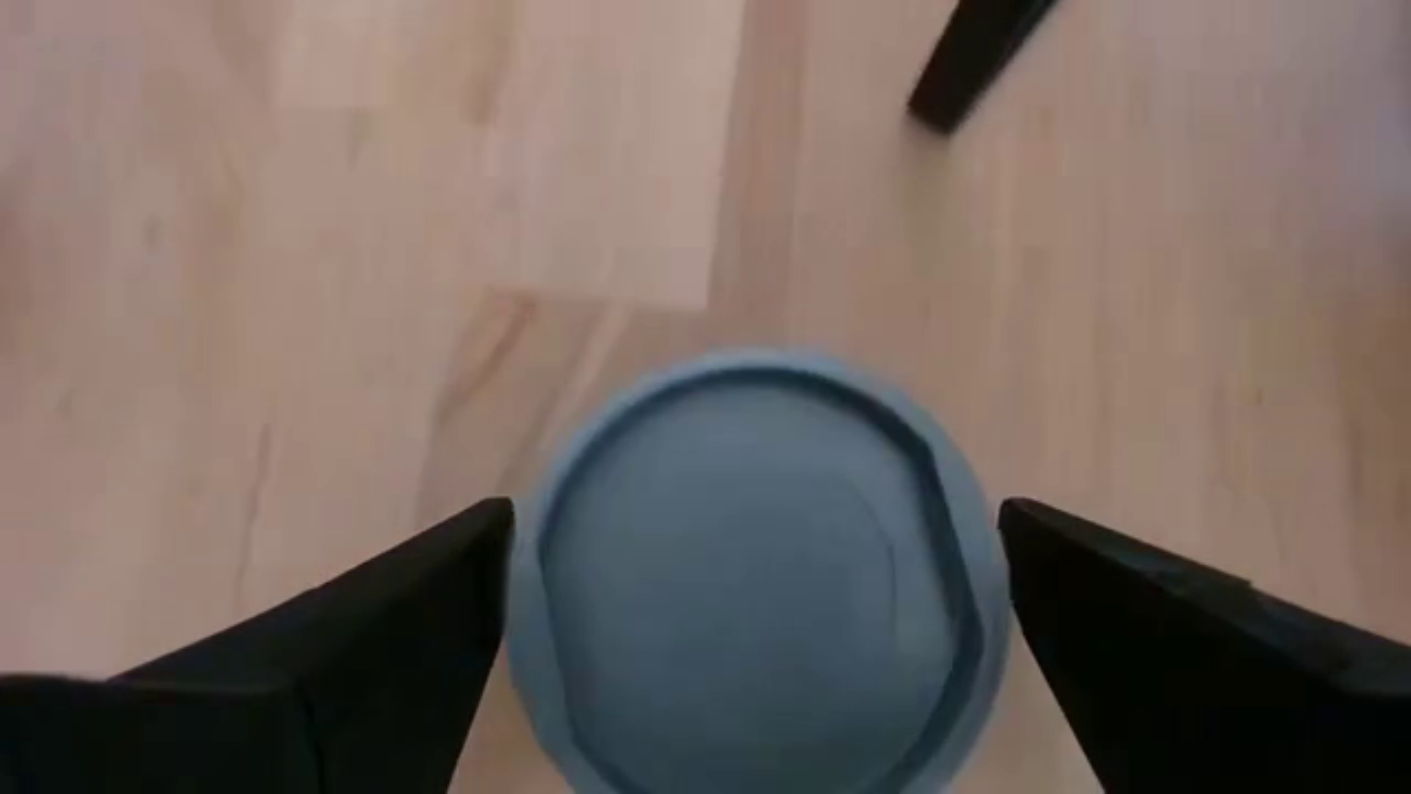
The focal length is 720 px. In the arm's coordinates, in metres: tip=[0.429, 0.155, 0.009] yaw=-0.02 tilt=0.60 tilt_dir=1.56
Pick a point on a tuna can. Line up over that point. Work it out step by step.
Tuna can: at (750, 578)
Going straight down, the gripper lands at: (768, 521)
Gap right in the picture ≈ -0.004 m
Gap up in the picture ≈ -0.009 m
Picture right, in the arm's axes = (cos(yaw), sin(yaw)) = (cos(-0.02), sin(-0.02)) = (1.000, -0.020)
Picture up, in the arm's axes = (-sin(yaw), cos(yaw)) = (0.020, 1.000)
Move = gap right · picture right + gap up · picture up = -0.004 · (1.000, -0.020) + (-0.009) · (0.020, 1.000) = (-0.004, -0.009) m
Target = tip + move = (0.429, 0.155) + (-0.004, -0.009) = (0.425, 0.146) m
Distance to move = √((-0.004)² + (-0.009)²) = 0.010 m
Lined up already (within 0.02 m)? 0.010 < 0.02, so yes
